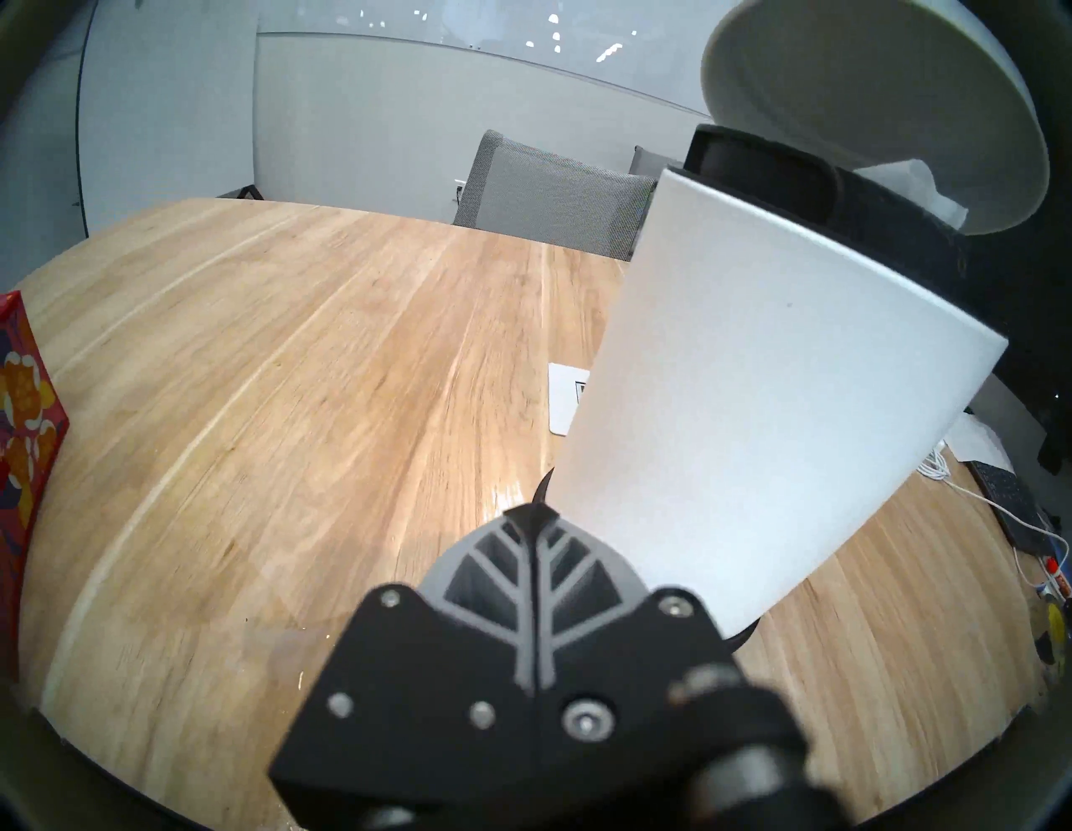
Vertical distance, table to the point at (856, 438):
17.9 centimetres
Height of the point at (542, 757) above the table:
17.8 centimetres
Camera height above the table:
23.7 centimetres
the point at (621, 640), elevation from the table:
17.4 centimetres
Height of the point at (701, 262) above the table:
20.7 centimetres
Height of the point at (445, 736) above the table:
17.4 centimetres
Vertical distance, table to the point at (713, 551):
10.6 centimetres
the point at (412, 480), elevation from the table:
0.0 centimetres
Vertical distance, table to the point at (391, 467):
0.0 centimetres
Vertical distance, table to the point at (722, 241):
21.6 centimetres
